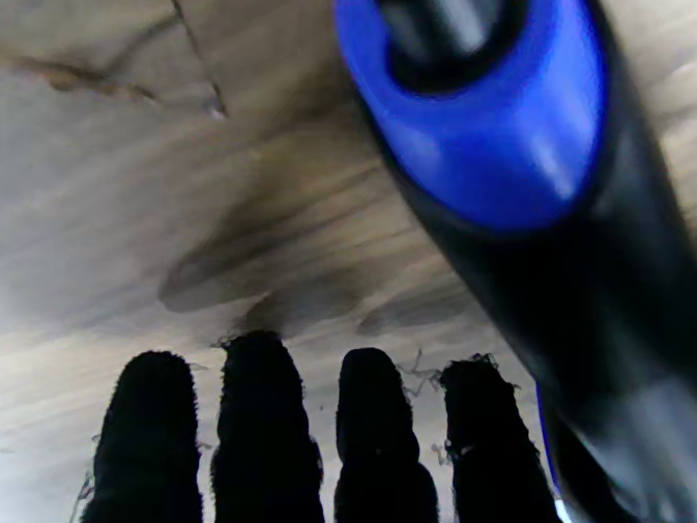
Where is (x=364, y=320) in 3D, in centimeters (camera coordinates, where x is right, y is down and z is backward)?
(0.5, 1.6, -15.6)

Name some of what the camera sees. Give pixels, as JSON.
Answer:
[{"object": "black-and-blue barcode scanner", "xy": [530, 182]}]

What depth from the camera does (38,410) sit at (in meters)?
0.178

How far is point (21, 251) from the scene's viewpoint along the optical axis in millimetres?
118

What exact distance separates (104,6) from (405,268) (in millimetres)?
84

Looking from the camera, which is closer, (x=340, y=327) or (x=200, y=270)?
(x=200, y=270)

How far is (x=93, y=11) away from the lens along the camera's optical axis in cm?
8.1

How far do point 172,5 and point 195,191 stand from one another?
0.036 m

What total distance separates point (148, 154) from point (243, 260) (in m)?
0.034

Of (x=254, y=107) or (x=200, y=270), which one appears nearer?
(x=254, y=107)

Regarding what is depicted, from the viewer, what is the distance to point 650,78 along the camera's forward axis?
0.332ft

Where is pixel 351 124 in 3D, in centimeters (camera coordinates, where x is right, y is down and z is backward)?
(0.1, -2.4, -10.1)

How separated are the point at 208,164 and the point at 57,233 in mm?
36

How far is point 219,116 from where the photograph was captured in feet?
0.317

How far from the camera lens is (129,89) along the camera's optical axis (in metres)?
0.091

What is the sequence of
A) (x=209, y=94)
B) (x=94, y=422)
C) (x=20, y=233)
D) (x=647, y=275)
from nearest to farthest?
(x=647, y=275)
(x=209, y=94)
(x=20, y=233)
(x=94, y=422)

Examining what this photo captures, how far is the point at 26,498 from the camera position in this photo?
0.244 m

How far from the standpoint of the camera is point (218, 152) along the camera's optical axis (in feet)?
0.337
